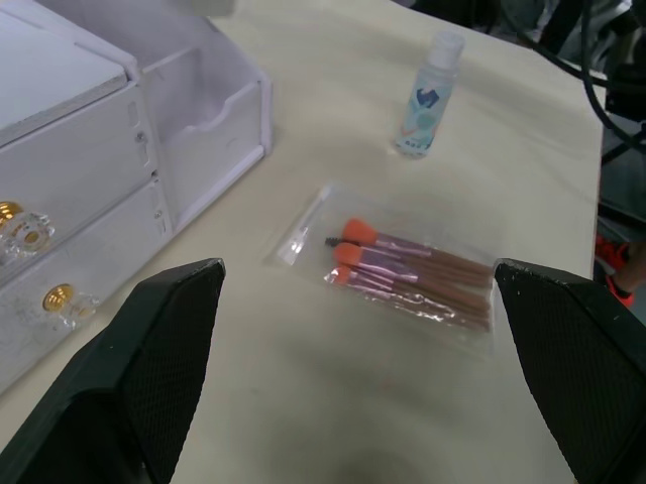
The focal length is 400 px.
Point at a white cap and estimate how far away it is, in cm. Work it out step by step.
Position in the image: (447, 45)
Opposite edges: (440, 66), (452, 32)
Apparent size = sqrt((452 - 440)**2 + (66 - 32)**2) = 36 px
Real size ~ 2.8 cm
Depth = focal length * real size / apparent size = 400 * 2.8 / 36 = 31.1 cm
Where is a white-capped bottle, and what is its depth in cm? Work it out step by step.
Position in the image: (438, 73)
Opposite edges: (409, 155), (452, 32)
Apparent size = sqrt((452 - 409)**2 + (155 - 32)**2) = 130 px
Real size ~ 10.2 cm
Depth = focal length * real size / apparent size = 400 * 10.2 / 130 = 31.4 cm
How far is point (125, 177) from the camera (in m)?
0.198
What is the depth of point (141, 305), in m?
0.069
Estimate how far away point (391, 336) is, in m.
0.235
